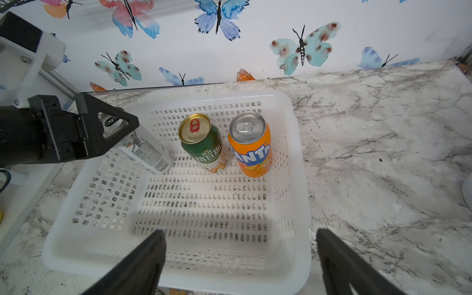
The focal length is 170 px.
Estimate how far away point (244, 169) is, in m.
0.287
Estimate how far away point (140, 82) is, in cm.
54.2
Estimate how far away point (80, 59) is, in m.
0.509
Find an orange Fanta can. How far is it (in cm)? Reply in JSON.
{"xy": [249, 131], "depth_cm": 23.1}
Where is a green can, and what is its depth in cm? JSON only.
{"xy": [199, 134], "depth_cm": 24.7}
